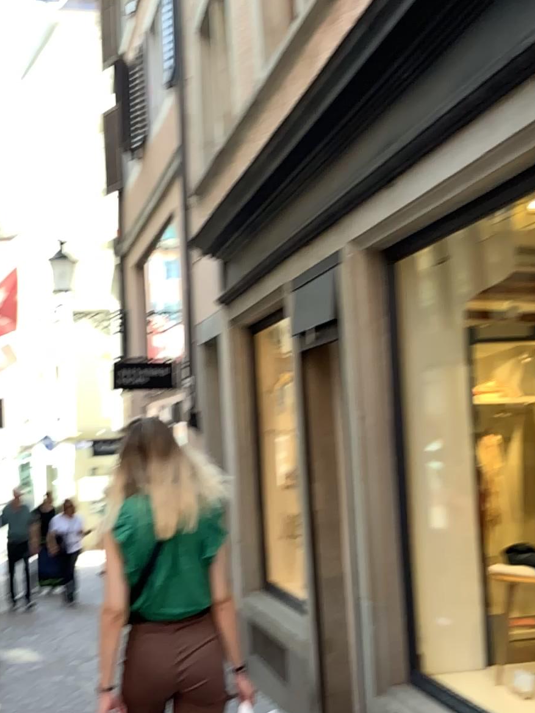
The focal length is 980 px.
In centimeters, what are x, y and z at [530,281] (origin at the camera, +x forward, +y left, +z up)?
(481, -128, 36)

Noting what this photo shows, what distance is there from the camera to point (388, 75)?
3.95 meters

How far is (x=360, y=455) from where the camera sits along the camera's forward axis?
4.55 meters

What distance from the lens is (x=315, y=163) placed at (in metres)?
4.88

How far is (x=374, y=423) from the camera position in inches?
179

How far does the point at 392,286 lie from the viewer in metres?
4.59

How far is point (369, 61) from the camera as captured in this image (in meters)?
4.05

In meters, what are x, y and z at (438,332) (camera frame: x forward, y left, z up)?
(4.61, -0.80, 0.11)

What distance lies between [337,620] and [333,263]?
1.76m

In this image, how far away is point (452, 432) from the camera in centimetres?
458

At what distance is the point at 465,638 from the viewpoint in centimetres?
451

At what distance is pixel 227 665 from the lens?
311cm

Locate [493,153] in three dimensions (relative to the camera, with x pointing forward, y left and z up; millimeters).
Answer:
(3219, -738, 662)
